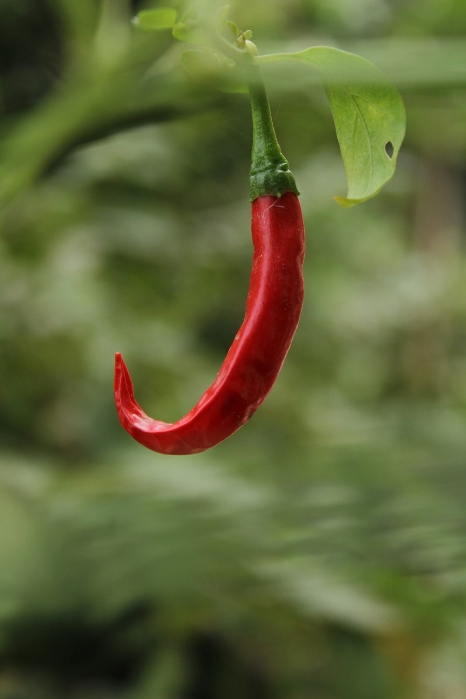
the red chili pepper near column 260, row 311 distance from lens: 10 inches
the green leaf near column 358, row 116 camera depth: 9 inches
